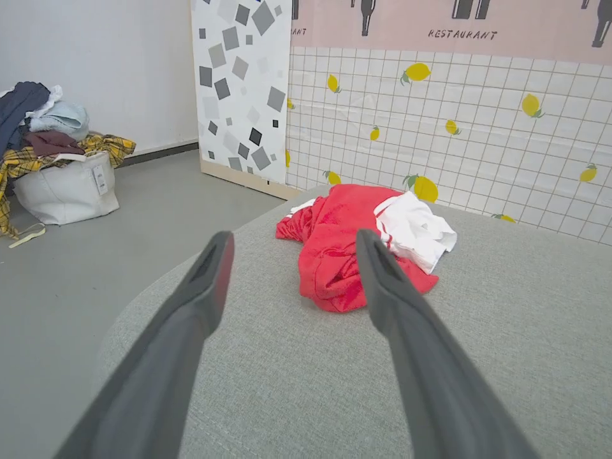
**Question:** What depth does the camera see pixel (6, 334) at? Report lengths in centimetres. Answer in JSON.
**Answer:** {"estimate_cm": 69.6}

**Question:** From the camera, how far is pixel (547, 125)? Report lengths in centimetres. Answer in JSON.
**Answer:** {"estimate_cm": 83.3}

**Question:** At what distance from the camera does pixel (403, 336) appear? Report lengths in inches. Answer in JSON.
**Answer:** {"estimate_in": 2.8}

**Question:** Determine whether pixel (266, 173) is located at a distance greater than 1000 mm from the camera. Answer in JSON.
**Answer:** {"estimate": true}

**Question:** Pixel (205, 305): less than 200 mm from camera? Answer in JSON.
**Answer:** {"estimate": true}

